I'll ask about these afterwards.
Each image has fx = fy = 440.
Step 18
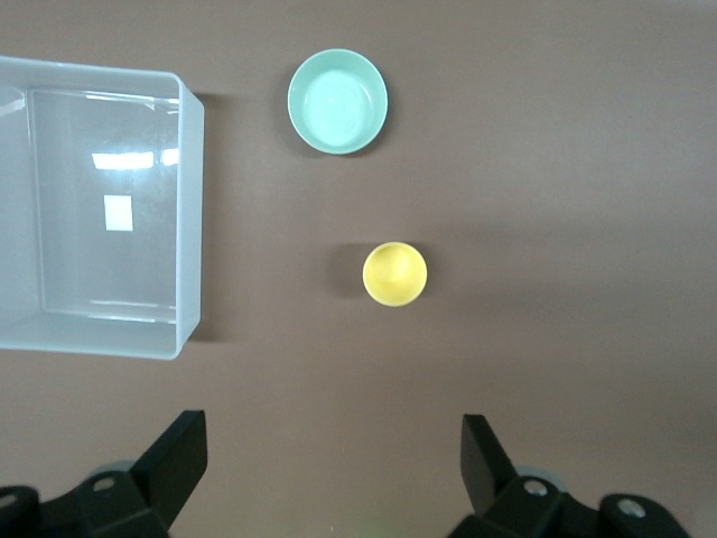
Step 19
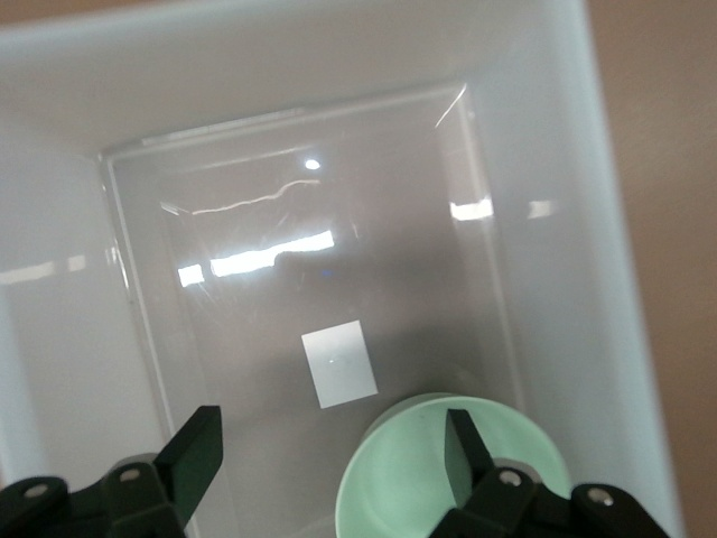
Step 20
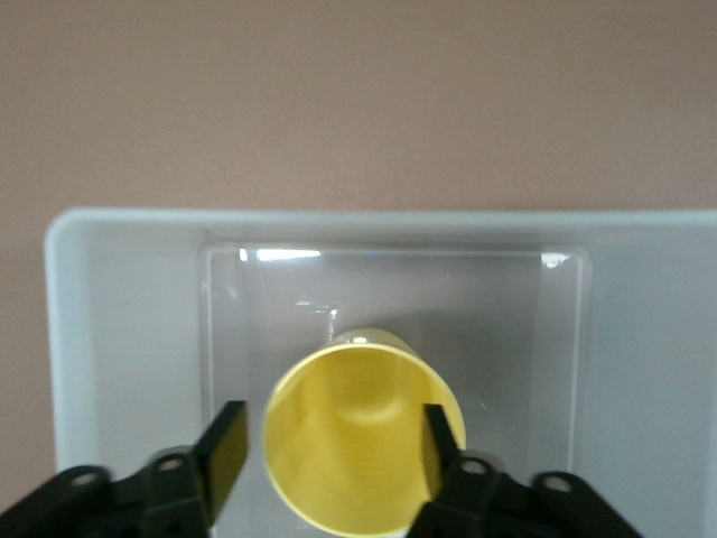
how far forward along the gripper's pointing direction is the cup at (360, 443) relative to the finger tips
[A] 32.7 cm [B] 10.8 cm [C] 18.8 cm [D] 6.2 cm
D
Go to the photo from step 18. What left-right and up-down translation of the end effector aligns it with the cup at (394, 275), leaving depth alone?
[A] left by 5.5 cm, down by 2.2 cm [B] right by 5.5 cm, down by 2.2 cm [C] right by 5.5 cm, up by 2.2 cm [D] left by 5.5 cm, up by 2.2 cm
C
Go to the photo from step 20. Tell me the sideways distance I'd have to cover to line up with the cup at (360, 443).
right by 0.9 cm
